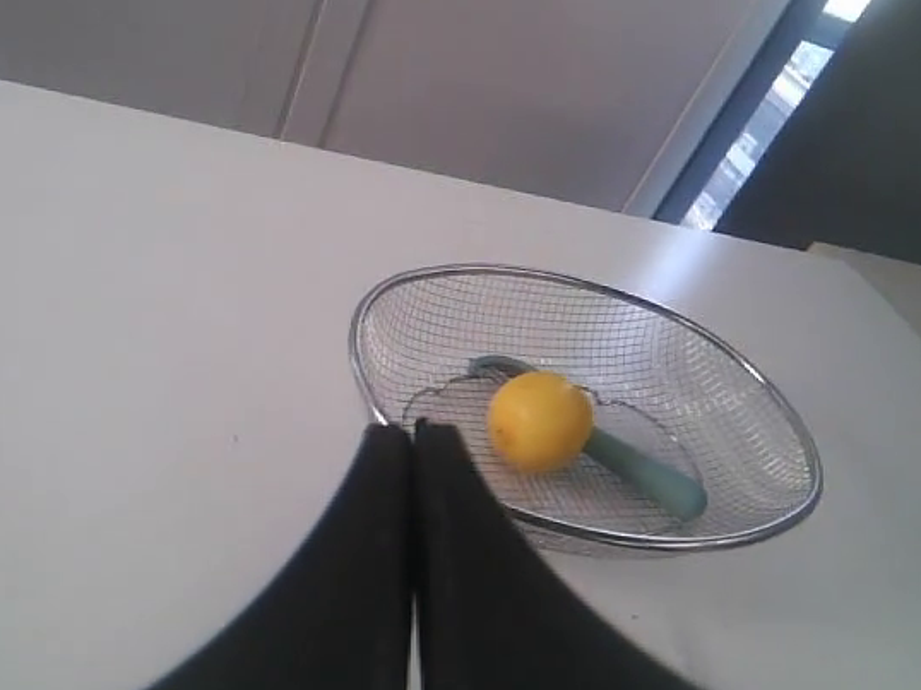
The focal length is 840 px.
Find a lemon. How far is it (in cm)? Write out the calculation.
Pixel: (541, 416)
Opposite edges: (488, 422), (593, 422)
Apparent span = 593 - 488 = 105 px
Physical span ≈ 5.9 cm
Distance = focal length * physical span / apparent span = 840 * 5.9 / 105 = 47.2 cm
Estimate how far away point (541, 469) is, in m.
0.46
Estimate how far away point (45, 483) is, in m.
0.38
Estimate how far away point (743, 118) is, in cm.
126.1
